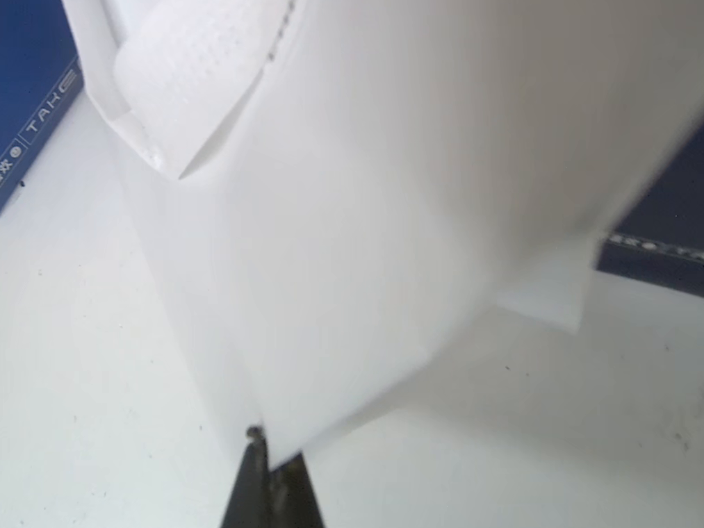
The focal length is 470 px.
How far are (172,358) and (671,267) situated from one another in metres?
0.238

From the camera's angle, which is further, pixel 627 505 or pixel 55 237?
pixel 55 237

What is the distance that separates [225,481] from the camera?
0.227m

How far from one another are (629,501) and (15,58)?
36.7cm

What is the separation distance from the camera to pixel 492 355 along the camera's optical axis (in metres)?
0.239

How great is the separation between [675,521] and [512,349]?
0.078 m

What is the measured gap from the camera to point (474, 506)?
0.736 ft

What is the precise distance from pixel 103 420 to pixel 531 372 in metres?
0.209

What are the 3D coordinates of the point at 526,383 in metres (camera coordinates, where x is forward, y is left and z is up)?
(0.236, -0.074, -0.048)

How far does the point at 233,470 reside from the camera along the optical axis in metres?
0.228

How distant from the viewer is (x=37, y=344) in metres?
0.244

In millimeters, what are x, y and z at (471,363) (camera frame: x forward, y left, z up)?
(239, -52, -41)

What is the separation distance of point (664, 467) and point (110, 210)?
291 millimetres

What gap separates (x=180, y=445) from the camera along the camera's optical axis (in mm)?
231

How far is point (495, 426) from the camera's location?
23.2 centimetres

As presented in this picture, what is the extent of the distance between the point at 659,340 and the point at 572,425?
53 mm

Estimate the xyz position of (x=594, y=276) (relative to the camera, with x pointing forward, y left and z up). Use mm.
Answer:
(247, -110, -3)

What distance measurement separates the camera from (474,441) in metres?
0.231

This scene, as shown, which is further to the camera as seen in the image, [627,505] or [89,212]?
[89,212]

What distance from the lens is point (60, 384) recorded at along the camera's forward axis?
0.238 meters
